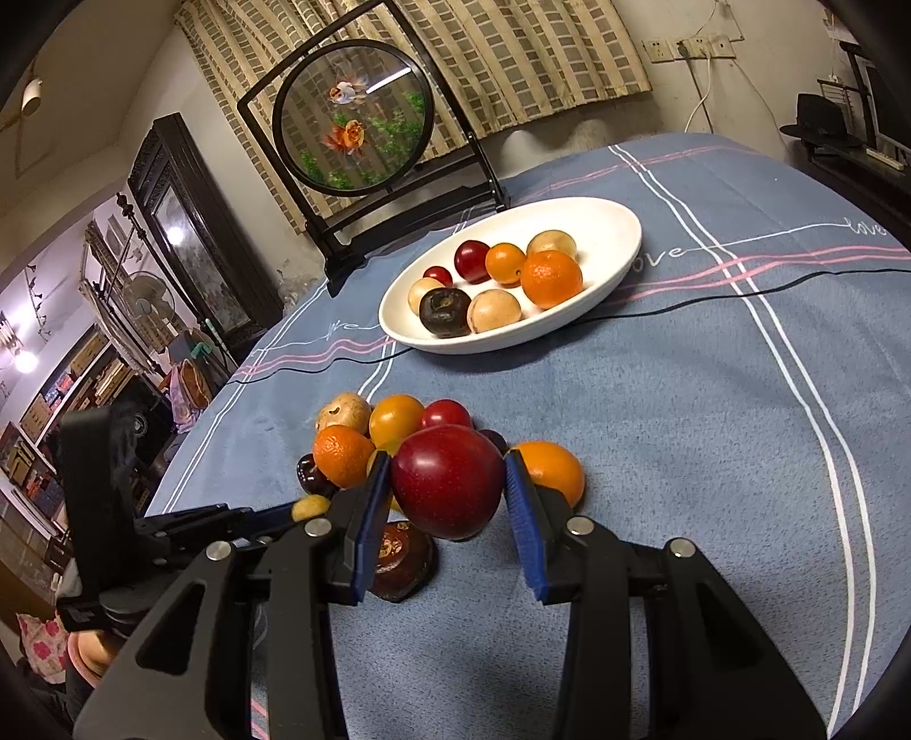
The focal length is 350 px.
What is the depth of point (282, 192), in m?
1.20
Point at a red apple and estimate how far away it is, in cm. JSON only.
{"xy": [447, 482], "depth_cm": 10.3}
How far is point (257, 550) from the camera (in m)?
0.07
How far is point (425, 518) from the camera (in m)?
0.10
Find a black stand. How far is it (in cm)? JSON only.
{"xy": [353, 123], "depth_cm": 46.4}
